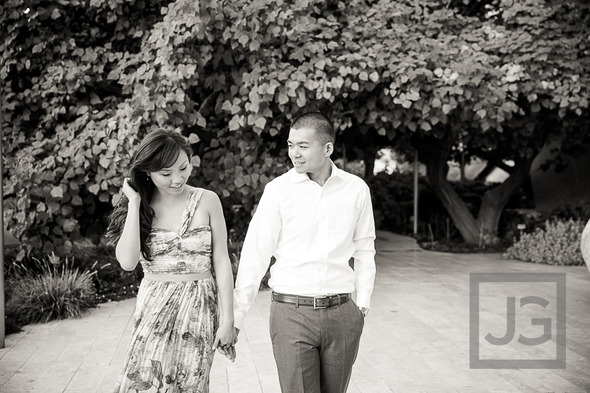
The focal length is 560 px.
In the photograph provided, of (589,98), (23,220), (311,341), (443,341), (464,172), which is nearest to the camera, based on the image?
(311,341)

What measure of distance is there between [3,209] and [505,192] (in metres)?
10.6

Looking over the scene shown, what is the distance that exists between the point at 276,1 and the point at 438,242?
7.93 m

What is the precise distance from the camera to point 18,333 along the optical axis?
17.2 ft

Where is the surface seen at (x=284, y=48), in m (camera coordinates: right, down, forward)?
(-0.14, -1.88, 7.08)

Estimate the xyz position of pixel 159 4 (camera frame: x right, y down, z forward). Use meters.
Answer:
(-1.85, -2.62, 7.63)

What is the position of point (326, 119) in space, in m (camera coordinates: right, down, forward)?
(0.15, -0.36, 2.60)

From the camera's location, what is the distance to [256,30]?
659 centimetres

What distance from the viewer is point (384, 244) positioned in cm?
1352

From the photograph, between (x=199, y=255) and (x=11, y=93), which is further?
(x=11, y=93)

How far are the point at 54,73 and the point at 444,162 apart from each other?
28.4 ft

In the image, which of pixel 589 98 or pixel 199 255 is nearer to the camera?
pixel 199 255

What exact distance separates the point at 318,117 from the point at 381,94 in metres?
5.31

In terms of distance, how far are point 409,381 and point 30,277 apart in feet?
15.0

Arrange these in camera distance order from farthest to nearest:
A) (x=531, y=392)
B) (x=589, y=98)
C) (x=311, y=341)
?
1. (x=589, y=98)
2. (x=531, y=392)
3. (x=311, y=341)

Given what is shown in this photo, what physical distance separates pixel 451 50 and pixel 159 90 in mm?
4011

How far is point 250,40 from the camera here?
271 inches

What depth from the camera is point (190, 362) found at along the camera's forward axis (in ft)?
8.21

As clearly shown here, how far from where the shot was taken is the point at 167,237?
2.54 metres

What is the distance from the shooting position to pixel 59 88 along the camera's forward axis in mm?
7098

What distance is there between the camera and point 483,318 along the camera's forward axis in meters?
5.93

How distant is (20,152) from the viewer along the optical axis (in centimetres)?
702

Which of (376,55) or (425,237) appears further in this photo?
(425,237)
